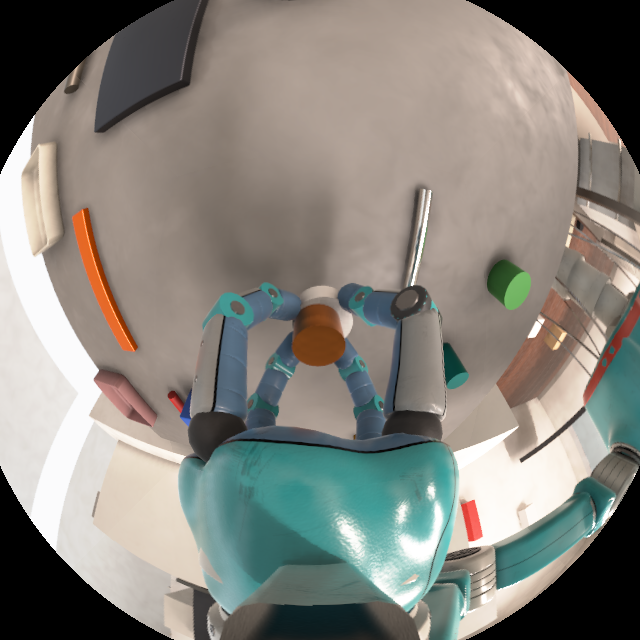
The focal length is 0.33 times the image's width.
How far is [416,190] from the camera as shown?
11.8 centimetres

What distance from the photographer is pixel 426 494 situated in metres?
0.025

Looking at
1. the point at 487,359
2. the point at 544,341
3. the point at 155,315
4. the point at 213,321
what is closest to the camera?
the point at 213,321

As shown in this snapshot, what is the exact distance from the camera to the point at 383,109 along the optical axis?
0.275 ft

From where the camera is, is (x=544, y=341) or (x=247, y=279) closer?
(x=247, y=279)

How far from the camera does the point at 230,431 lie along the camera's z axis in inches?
1.62

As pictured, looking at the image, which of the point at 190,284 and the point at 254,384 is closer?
the point at 190,284

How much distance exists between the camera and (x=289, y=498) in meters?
0.022

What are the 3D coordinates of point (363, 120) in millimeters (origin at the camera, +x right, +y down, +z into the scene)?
(28, -127, 90)

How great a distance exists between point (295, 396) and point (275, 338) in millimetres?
95

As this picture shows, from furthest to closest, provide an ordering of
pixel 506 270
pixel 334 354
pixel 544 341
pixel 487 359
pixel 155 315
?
pixel 544 341
pixel 487 359
pixel 155 315
pixel 506 270
pixel 334 354

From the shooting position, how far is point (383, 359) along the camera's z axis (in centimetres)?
21.1

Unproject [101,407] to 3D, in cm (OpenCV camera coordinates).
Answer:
(-84.0, 33.7, 44.9)

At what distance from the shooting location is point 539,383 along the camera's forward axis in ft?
6.250

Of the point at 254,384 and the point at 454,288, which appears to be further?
the point at 254,384

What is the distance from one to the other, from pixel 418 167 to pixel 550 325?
8.222 ft

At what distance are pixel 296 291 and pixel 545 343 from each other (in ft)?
9.109

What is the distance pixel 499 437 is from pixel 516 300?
67.9 centimetres

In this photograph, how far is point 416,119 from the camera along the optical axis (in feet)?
0.281

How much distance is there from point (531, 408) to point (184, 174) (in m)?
4.524

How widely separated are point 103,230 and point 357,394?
26.3cm

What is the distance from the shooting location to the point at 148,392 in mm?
260

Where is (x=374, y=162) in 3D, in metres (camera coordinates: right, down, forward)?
(0.035, -0.102, 0.108)
